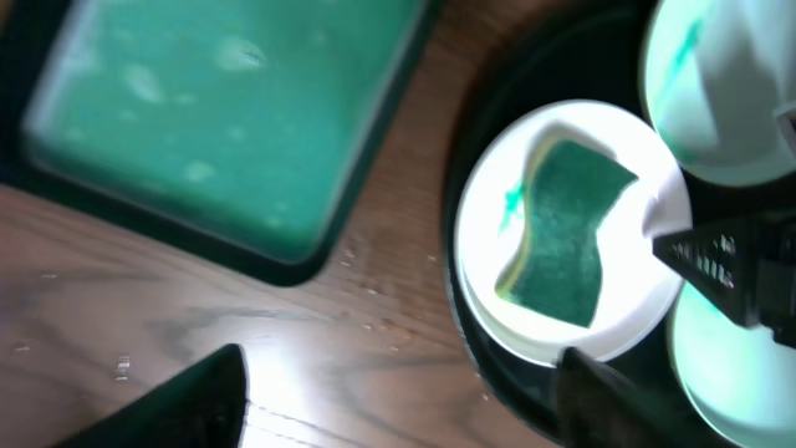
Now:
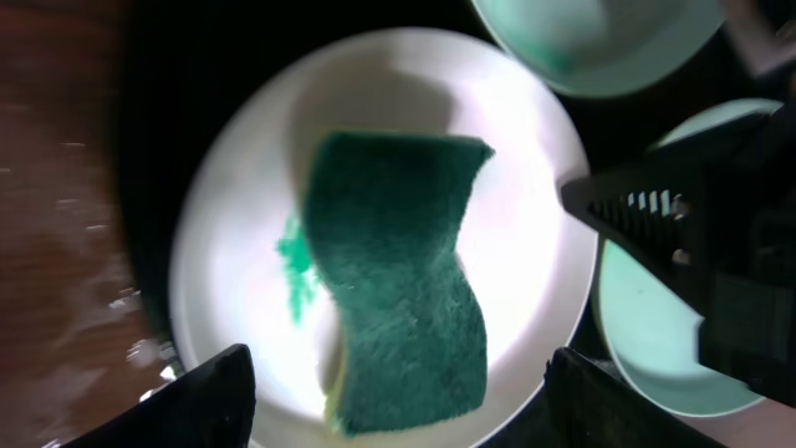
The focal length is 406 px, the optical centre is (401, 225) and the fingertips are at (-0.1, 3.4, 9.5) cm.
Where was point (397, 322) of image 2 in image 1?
[563, 247]
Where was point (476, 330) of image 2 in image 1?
[598, 280]
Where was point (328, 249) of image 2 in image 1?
[542, 195]
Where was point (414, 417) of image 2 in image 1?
[554, 310]
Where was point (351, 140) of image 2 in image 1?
[574, 144]
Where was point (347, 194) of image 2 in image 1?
[562, 170]
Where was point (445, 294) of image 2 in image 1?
[589, 250]
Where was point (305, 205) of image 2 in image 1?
[538, 170]
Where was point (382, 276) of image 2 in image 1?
[564, 220]
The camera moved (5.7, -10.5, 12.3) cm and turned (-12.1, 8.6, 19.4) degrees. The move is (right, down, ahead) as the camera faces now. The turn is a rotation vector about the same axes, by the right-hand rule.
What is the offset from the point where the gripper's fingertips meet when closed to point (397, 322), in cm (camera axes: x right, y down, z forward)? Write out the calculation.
Same point in image 1: (563, 247)
Lens distortion: small
Corrected for the turn = (563, 247) rotated by (12.1, -8.6, -19.4) degrees = (484, 119)
Shift in y = 119 - 322 = -203 px
Pixels from centre = 119 - 225 = -106 px
Depth = (focal length · move down - pixels from centre · move ahead) / shift = (406 · (-10.5) - (-106) · 12.3) / (-203) = (-4263 - (-1303.8)) / (-203) = -2959.2 / (-203) = 14.6 cm
Right of the camera = (x - centre x) · depth / focal length = (397 - 401) · 14.6 / 406 = -0.1 cm
Down from the camera = (y - centre y) · depth / focal length = (322 - 225) · 14.6 / 406 = 3.5 cm
Offset = (right, down, depth) - fingertips = (-0.1, 3.5, 14.6) - (-0.1, 3.4, 9.5) = (0.0, 0.1, 5.1) cm
Is that point where the fingertips would close? no
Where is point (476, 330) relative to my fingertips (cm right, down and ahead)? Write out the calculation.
Same point in image 1: (598, 280)
Lens distortion: small
Corrected for the turn = (598, 280) rotated by (12.1, -8.6, -19.4) degrees = (522, 139)
Shift in y = 139 - 330 = -191 px
Pixels from centre = 139 - 225 = -86 px
Depth = (focal length · move down - pixels from centre · move ahead) / shift = (406 · (-10.5) - (-86) · 12.3) / (-191) = (-4263 - (-1057.8)) / (-191) = -3205.2 / (-191) = 16.8 cm
Right of the camera = (x - centre x) · depth / focal length = (476 - 401) · 16.8 / 406 = 3.1 cm
Down from the camera = (y - centre y) · depth / focal length = (330 - 225) · 16.8 / 406 = 4.3 cm
Offset = (right, down, depth) - fingertips = (3.1, 4.3, 16.8) - (-0.1, 3.4, 9.5) = (3.2, 0.9, 7.3) cm
Is that point where the fingertips would close? no
